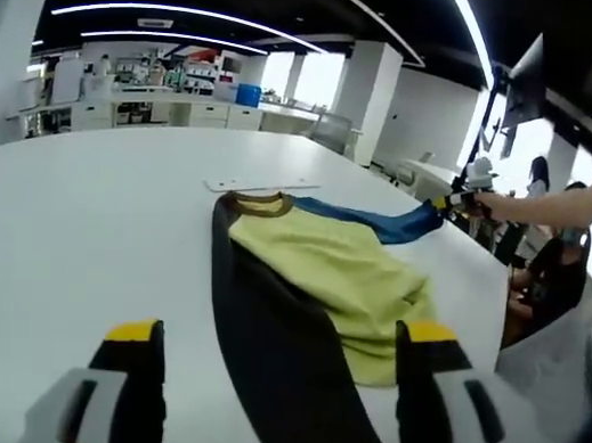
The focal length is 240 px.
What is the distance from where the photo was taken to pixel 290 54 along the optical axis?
5.71 meters

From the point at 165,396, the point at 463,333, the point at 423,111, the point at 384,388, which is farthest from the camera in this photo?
the point at 423,111

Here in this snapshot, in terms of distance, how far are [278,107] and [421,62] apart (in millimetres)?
3276

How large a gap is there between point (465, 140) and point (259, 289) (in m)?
5.11

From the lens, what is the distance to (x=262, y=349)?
0.20m

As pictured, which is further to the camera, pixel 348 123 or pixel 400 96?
pixel 400 96

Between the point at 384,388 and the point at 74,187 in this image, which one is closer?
the point at 384,388

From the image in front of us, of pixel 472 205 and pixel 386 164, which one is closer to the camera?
pixel 472 205

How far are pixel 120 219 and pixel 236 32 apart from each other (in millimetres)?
7130

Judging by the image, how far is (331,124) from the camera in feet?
9.65

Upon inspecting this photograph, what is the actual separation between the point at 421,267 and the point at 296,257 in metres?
0.27

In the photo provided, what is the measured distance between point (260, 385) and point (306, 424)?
0.179ft

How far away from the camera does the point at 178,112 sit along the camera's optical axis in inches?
91.05

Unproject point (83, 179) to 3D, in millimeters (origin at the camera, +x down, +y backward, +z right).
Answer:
(-91, -348, -437)

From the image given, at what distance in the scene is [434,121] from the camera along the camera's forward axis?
4071mm

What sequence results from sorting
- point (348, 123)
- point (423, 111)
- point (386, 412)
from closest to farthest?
point (386, 412)
point (348, 123)
point (423, 111)

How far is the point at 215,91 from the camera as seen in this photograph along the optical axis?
2680 millimetres

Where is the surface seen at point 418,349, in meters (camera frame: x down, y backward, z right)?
(0.052, -0.079, 0.051)

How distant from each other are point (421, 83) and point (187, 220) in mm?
5543

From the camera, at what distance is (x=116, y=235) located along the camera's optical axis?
26.6 centimetres

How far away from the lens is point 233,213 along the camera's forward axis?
38.5 cm

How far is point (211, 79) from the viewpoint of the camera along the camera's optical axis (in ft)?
16.56

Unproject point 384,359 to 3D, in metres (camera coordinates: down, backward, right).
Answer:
(0.152, -0.223, 0.102)
